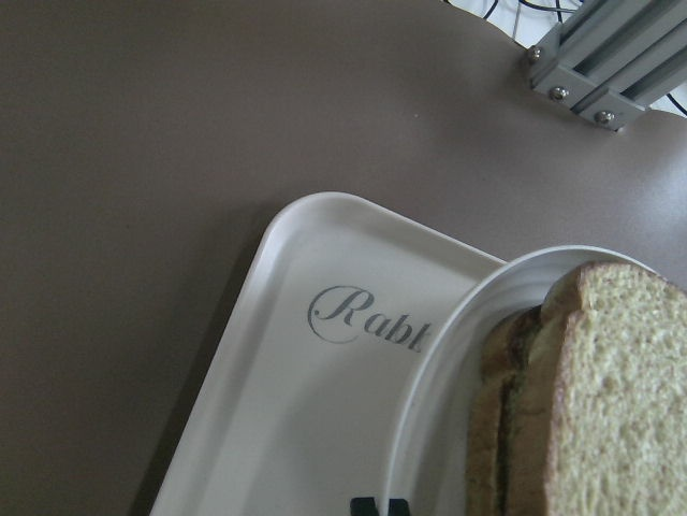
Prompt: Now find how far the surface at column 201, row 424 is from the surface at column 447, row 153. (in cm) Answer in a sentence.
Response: Going straight from the surface at column 447, row 153 to the surface at column 201, row 424 covers 17.6 centimetres.

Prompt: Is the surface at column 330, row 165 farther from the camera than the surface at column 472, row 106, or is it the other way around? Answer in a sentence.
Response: Checking the surface at column 330, row 165 against the surface at column 472, row 106, the farther from the camera turns out to be the surface at column 472, row 106.

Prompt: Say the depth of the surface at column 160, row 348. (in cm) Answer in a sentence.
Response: Seen from the camera, the surface at column 160, row 348 lies at a depth of 18.9 centimetres.

